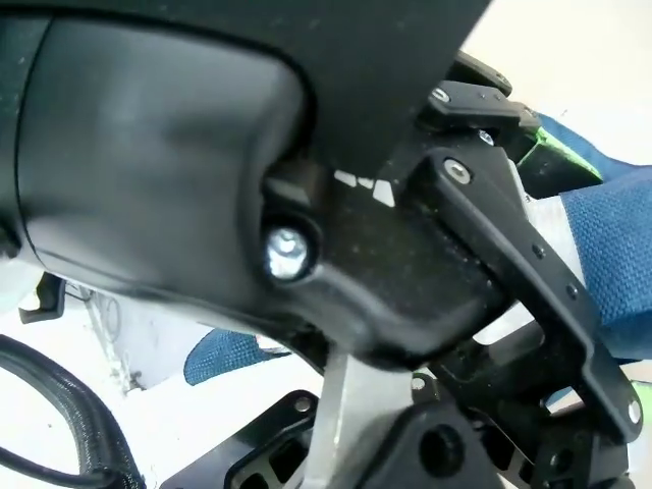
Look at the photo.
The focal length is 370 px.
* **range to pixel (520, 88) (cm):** 30
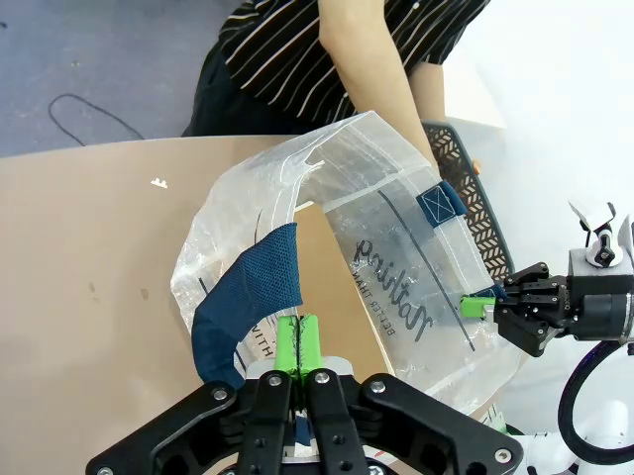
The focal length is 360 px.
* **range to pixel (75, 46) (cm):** 124
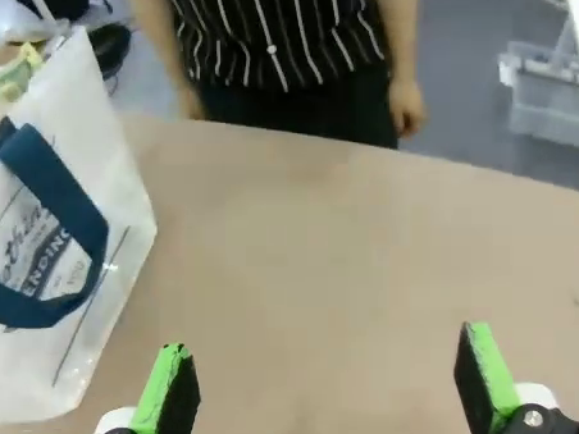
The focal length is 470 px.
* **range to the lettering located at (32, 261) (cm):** 37
